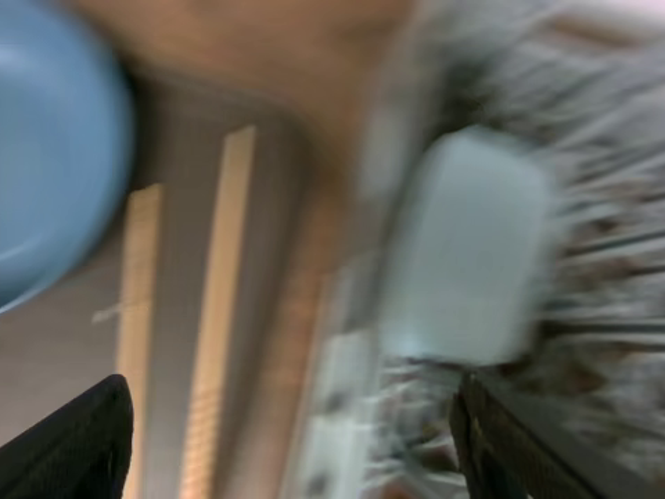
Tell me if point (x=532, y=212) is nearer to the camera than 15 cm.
nope
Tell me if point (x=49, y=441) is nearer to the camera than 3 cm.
nope
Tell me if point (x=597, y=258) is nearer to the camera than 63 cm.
yep
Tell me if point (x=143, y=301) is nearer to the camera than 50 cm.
yep
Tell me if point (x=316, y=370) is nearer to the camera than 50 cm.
yep
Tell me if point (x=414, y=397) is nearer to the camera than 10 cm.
nope
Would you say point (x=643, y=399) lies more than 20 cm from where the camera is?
yep
